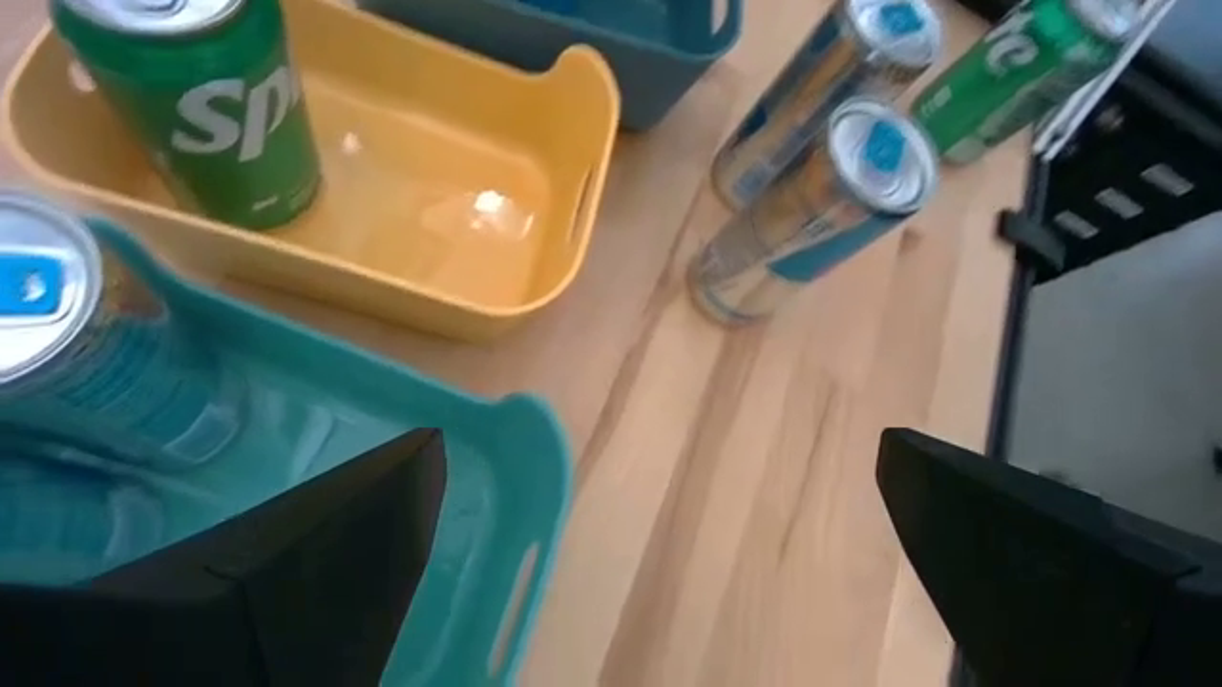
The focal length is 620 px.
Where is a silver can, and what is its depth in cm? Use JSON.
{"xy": [863, 182], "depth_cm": 24.2}
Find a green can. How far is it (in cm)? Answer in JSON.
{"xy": [184, 58], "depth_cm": 19.4}
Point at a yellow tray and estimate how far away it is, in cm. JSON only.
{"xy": [440, 239], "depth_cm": 32.4}
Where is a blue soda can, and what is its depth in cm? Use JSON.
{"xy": [117, 382], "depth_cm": 16.9}
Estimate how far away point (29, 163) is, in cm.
20.7
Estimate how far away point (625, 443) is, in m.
0.323
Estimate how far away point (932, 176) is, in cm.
25.3
